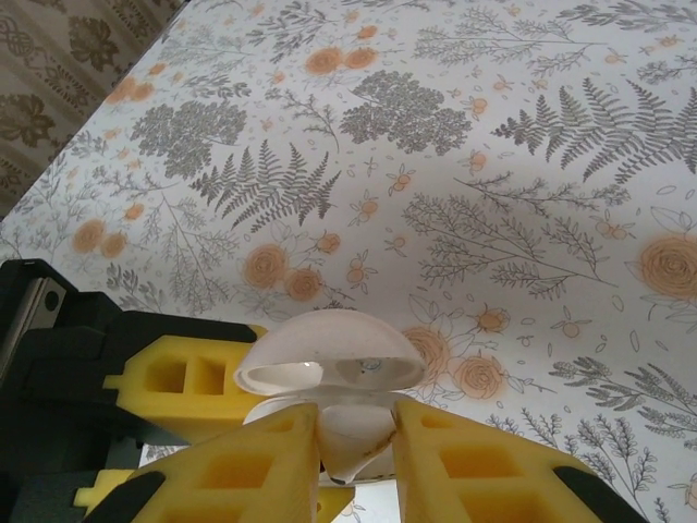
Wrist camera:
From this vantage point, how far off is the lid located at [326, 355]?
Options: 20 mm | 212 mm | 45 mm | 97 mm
97 mm
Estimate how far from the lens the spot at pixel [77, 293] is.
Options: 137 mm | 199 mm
137 mm
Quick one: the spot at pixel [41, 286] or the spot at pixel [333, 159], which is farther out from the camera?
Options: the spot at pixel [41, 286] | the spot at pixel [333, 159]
the spot at pixel [333, 159]
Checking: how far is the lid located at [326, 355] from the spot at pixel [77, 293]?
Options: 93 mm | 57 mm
93 mm
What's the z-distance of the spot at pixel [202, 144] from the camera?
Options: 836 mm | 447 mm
447 mm
